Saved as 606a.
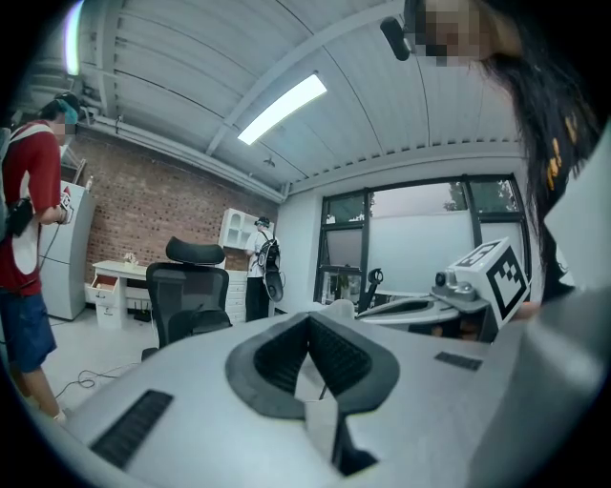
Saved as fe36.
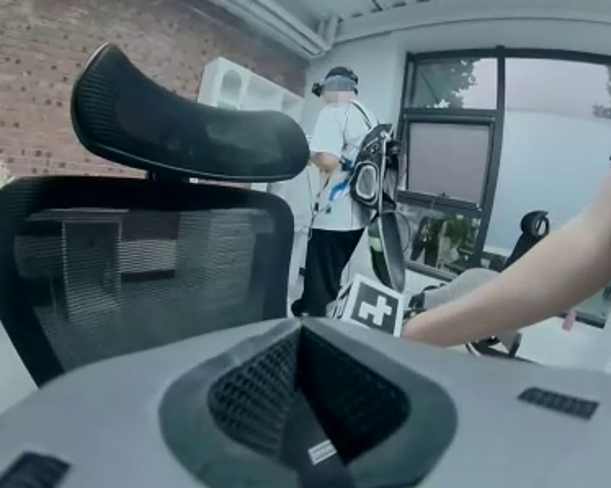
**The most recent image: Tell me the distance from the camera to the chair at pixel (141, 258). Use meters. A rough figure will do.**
about 0.3 m

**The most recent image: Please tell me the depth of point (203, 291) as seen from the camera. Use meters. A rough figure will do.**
about 0.4 m

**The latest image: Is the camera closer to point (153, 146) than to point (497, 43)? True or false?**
true

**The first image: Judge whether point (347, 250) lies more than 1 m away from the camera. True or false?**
true

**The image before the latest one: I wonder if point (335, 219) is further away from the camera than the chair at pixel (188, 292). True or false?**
true

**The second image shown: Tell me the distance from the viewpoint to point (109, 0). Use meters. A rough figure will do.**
about 0.9 m

